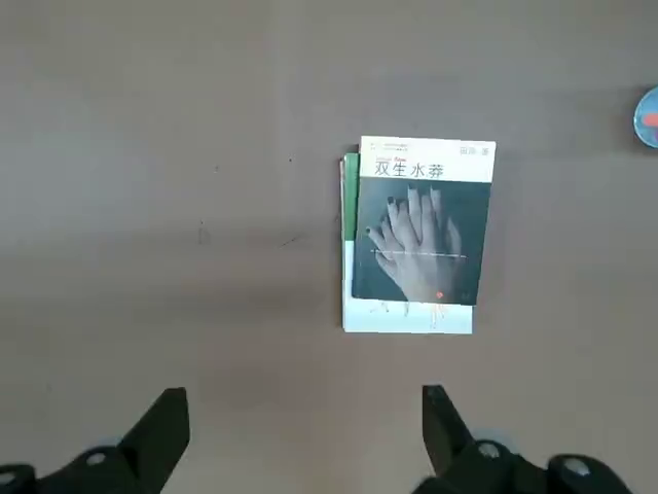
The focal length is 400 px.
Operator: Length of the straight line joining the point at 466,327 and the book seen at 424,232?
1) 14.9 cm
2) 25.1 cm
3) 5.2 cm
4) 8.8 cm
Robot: 1
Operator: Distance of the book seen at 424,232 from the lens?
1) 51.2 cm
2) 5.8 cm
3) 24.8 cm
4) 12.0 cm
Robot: 1
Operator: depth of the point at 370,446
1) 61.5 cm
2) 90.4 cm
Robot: 1
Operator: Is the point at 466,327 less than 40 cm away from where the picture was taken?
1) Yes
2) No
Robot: 2
